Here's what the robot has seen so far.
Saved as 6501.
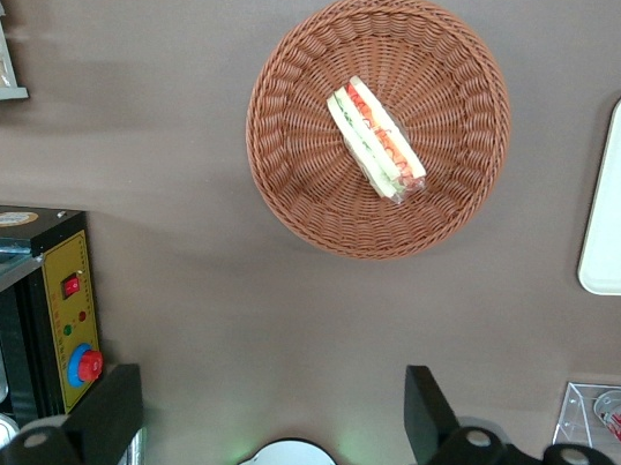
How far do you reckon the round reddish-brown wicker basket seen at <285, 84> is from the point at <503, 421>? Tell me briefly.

Estimated: 58.5 cm.

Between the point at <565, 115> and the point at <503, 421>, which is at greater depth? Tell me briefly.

The point at <503, 421>, it's more distant.

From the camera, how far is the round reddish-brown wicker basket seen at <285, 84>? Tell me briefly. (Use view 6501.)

Looks like 51.6 cm.

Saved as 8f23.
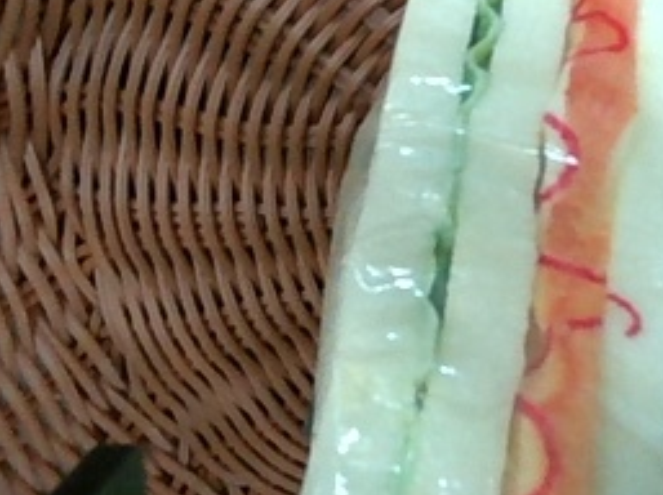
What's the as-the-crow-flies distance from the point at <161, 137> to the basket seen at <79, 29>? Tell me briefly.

It's about 2.9 cm.

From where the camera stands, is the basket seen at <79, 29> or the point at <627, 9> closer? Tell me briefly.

Pretty sure it's the point at <627, 9>.

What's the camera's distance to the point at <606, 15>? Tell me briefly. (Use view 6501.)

49.3 cm, roughly.

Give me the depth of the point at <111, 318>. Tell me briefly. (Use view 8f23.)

About 24.9 cm.

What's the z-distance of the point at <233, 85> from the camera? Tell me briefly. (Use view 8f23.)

Depth: 22.4 cm.

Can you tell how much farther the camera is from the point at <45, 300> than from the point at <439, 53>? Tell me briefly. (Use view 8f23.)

Estimated 8.6 cm.

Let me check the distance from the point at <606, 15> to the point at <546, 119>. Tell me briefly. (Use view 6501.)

About 12.2 cm apart.

